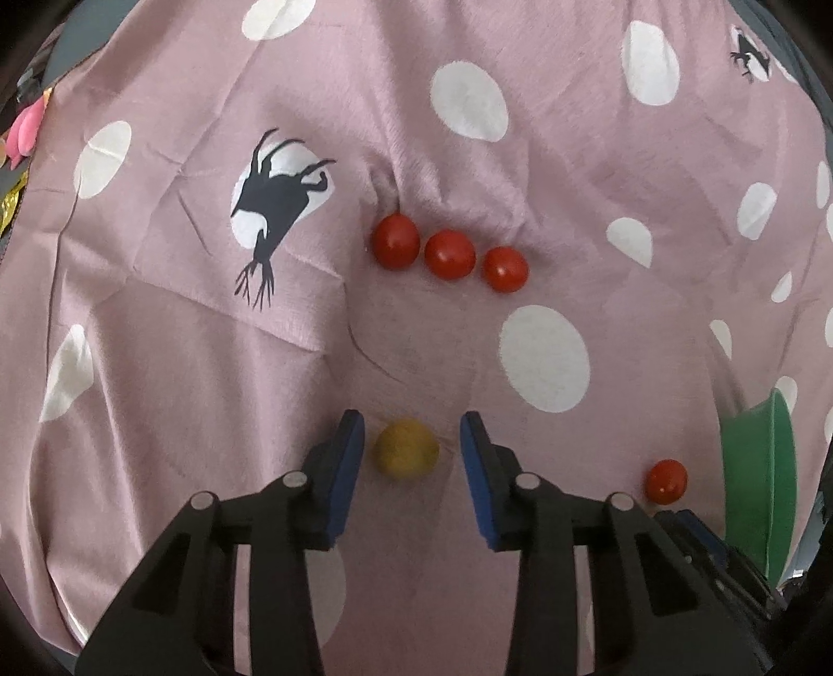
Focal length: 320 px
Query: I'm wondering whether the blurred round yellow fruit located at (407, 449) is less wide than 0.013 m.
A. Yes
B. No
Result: B. No
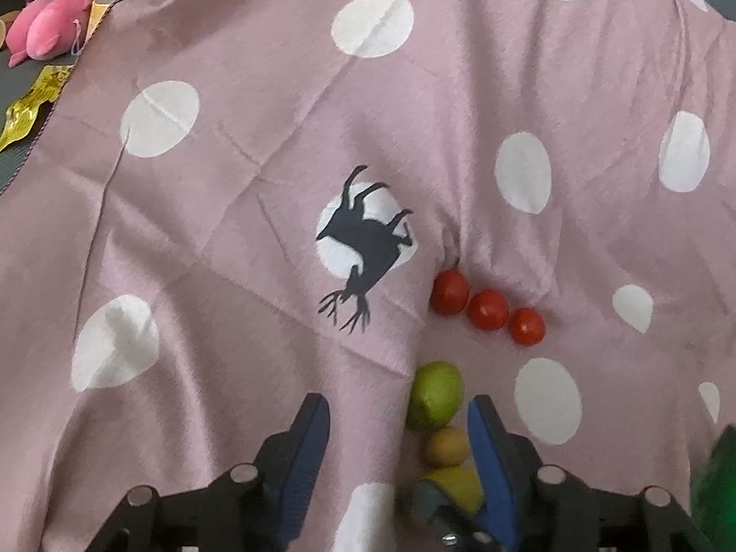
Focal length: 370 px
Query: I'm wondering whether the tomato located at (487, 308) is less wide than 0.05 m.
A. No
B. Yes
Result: B. Yes
